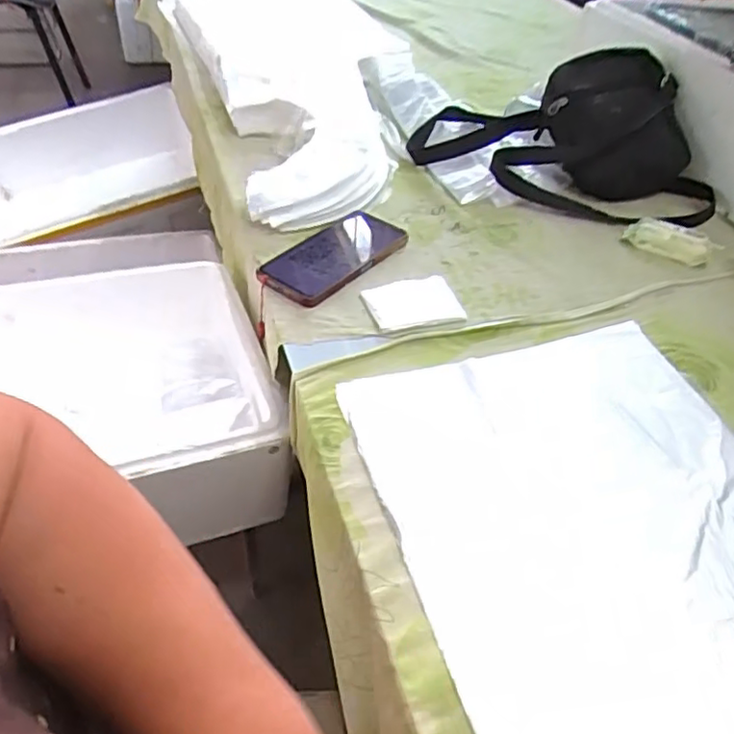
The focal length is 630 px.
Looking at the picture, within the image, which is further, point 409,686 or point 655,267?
point 655,267

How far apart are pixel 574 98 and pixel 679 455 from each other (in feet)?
1.59

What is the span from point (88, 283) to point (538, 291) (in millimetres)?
488

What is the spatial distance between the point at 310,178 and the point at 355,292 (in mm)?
172

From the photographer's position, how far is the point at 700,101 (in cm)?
74.3

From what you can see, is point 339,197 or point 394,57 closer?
point 339,197

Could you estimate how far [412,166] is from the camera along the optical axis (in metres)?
0.84

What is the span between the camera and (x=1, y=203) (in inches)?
64.85

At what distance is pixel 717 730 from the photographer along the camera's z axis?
360 millimetres

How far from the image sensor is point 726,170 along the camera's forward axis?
737mm

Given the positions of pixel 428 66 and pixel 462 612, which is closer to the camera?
pixel 462 612

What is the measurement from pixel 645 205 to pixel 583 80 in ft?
0.55

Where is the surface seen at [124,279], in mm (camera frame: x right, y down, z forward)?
(-276, -100, 723)

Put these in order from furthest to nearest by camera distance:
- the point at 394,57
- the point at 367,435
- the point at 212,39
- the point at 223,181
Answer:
the point at 212,39 > the point at 394,57 > the point at 223,181 > the point at 367,435

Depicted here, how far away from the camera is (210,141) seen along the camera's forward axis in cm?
89.8

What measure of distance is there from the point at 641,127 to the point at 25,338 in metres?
0.74

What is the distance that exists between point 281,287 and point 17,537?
381 millimetres

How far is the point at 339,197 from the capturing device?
28.80 inches

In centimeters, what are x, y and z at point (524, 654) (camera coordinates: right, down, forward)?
(9.9, 18.0, 39.6)

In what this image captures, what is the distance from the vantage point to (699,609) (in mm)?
409

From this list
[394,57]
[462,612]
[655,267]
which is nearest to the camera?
[462,612]

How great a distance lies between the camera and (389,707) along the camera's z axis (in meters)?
0.37

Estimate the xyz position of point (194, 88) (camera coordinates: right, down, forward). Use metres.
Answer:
(-0.286, -0.461, 1.053)
